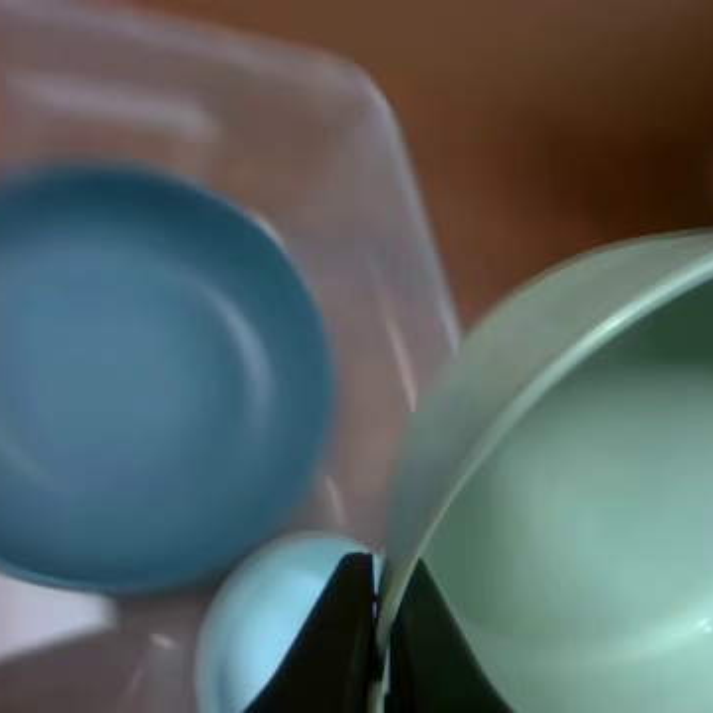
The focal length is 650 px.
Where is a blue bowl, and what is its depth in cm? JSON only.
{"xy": [105, 365], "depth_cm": 33.0}
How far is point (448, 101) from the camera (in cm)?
62.2
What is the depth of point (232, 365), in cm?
36.0
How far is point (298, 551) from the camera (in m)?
0.355
